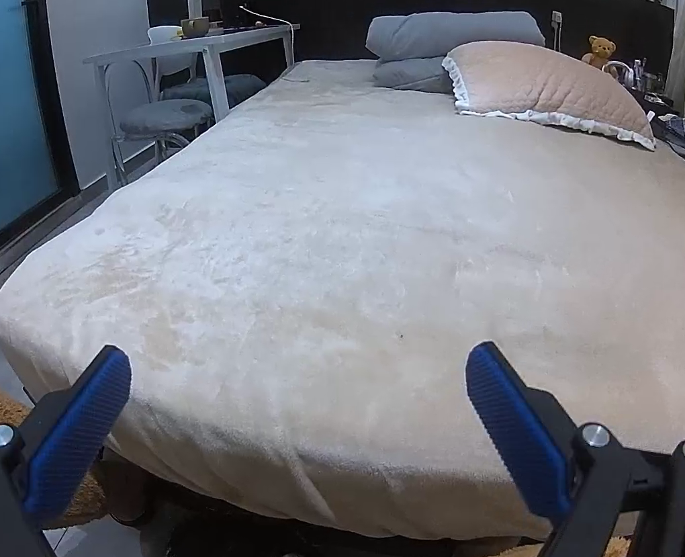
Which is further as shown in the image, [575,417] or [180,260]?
[180,260]

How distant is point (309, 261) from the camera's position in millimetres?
492

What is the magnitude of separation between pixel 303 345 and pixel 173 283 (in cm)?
17.6

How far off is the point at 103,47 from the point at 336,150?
1.668 m

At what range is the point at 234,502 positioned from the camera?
389 millimetres

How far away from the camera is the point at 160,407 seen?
0.335m

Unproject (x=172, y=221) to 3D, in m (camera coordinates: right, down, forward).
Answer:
(-0.247, -0.081, 0.560)

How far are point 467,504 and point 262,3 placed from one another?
7.243ft

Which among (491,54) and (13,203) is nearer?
(491,54)

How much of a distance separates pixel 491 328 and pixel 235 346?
0.840 ft

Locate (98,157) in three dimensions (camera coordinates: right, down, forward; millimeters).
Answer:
(-1222, -592, 1743)

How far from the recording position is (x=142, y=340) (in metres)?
0.379

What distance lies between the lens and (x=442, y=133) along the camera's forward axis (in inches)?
35.23

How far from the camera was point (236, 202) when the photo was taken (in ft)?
1.956

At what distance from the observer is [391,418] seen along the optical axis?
0.335 m

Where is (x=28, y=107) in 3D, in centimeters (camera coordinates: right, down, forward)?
(-129.8, -68.8, 123.5)

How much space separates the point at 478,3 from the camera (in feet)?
5.233

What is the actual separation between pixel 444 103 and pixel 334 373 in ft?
3.559

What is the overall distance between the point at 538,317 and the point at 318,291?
9.62 inches

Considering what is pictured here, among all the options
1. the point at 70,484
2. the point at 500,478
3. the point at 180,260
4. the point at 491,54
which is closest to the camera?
the point at 70,484

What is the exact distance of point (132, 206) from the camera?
1.958 feet

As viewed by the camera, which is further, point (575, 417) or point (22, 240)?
point (22, 240)

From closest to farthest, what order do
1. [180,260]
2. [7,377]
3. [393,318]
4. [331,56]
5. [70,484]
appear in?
[70,484] < [393,318] < [180,260] < [7,377] < [331,56]
